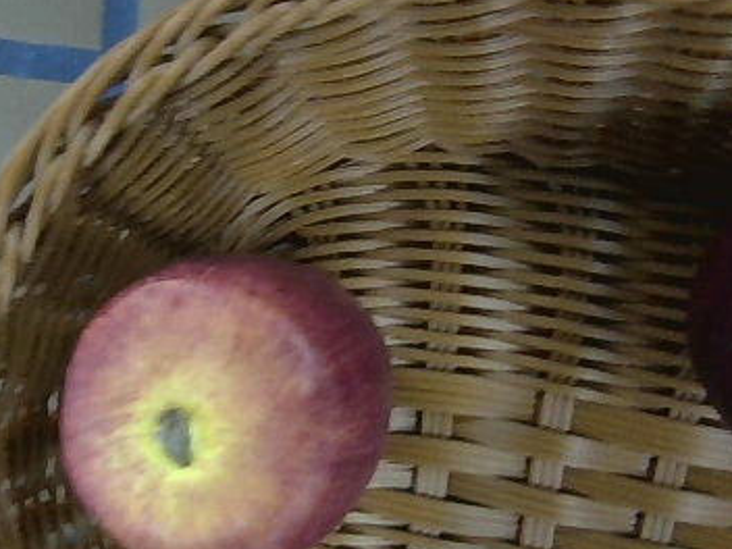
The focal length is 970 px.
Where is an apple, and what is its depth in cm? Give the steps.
Position in the image: (225, 421)
Edge pixels: (59, 415), (387, 415)
Apparent size = 387 - 59 = 328 px
Physical size ~ 7.4 cm
Depth = focal length * physical size / apparent size = 970 * 7.4 / 328 = 21.9 cm
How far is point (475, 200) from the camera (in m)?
0.251
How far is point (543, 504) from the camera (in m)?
0.260
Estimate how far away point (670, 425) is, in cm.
25.3
